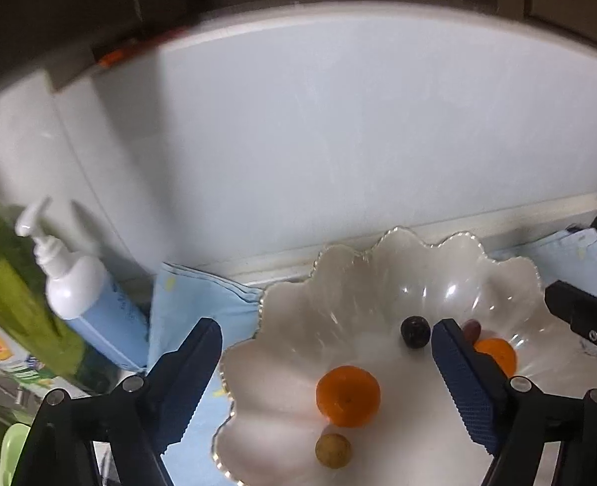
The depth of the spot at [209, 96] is 0.169 m.
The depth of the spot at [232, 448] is 0.154 m.
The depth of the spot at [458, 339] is 0.090 m.
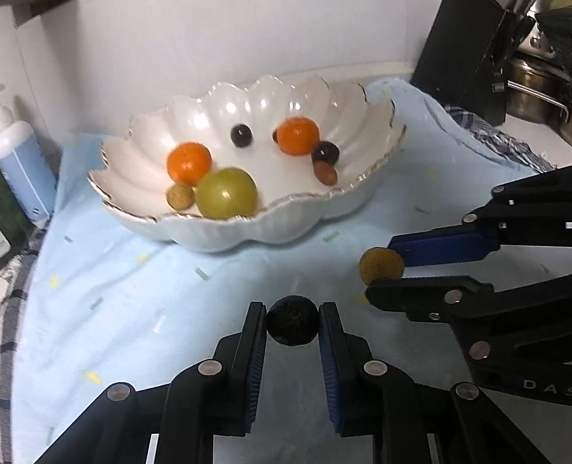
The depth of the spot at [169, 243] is 0.239 m.
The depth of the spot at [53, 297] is 0.203 m.
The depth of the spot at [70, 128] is 0.302 m.
